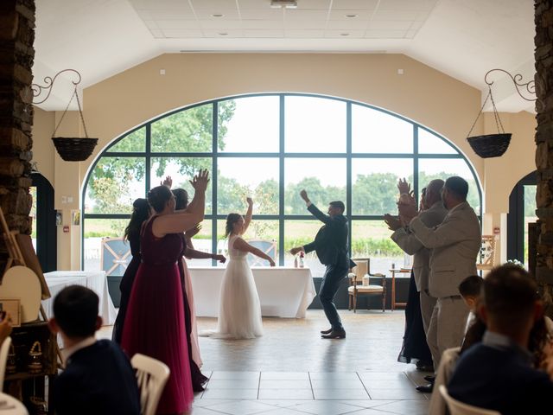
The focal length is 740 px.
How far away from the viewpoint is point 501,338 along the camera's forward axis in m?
2.32

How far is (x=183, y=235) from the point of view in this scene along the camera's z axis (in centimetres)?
586

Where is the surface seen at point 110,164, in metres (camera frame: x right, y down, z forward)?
(-2.77, -0.71, 12.33)

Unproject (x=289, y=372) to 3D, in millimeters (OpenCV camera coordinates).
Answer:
(126, 1543, 6938)

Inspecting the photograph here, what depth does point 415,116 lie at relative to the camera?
12172 millimetres

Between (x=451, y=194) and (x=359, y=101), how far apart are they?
6828 millimetres

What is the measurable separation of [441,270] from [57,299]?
3.49m

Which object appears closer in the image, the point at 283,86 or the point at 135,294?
the point at 135,294

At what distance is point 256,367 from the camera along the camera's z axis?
716 centimetres

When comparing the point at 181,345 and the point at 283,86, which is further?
the point at 283,86

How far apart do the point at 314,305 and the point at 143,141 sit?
156 inches

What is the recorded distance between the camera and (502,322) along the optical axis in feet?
7.63

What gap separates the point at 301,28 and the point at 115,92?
11.2 ft

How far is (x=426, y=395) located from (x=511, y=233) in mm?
6931

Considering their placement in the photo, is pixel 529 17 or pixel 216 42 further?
pixel 216 42

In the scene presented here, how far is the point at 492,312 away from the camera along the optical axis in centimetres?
236

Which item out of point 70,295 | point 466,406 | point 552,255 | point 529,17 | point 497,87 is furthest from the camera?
point 497,87

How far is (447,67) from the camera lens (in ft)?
38.7

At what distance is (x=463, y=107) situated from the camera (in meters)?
12.1

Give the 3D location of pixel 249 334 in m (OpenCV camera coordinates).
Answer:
(-0.33, 1.55, 9.04)

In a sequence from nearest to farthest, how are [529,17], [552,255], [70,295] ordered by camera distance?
[70,295] < [552,255] < [529,17]

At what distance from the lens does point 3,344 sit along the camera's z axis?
3426 millimetres

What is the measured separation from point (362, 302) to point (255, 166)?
2.89 metres
